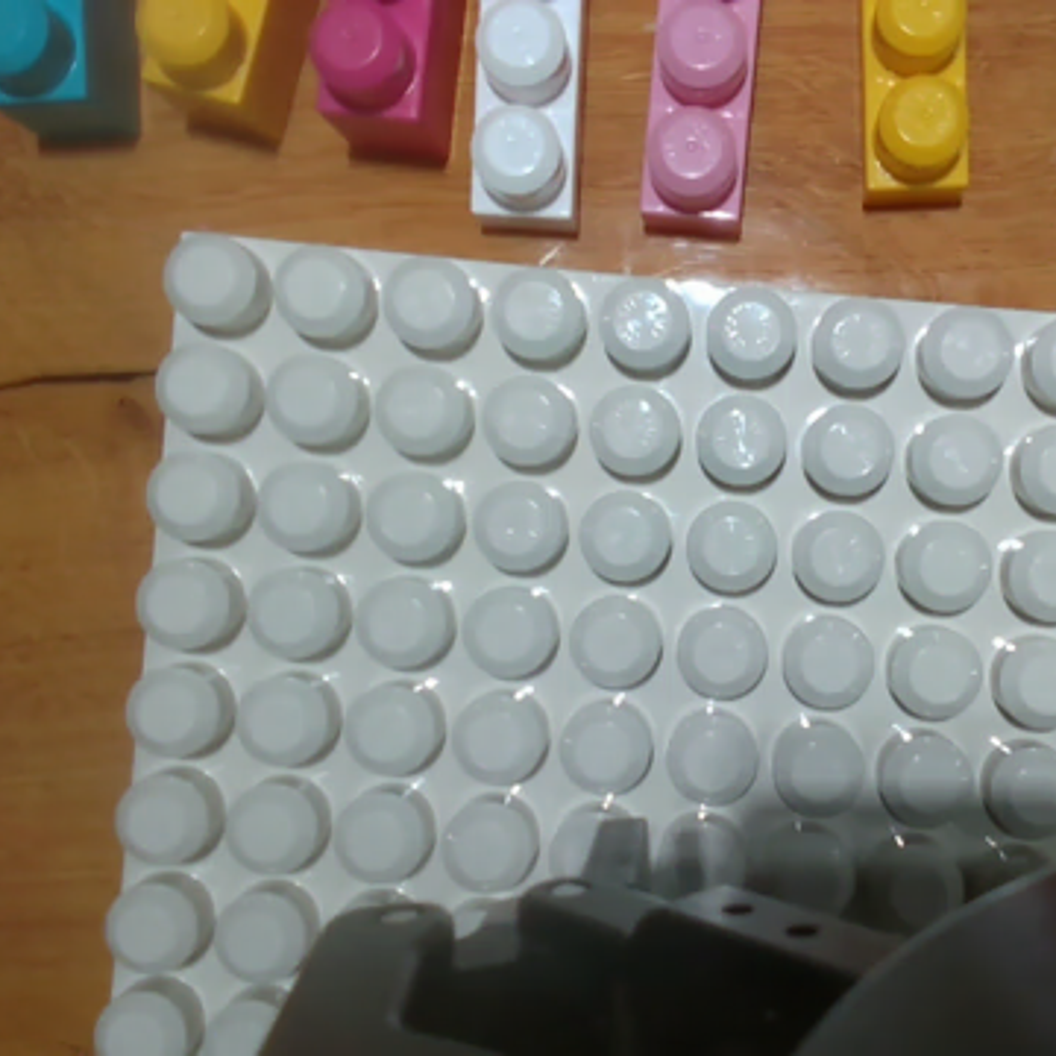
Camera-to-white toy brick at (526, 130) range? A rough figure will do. 39 cm
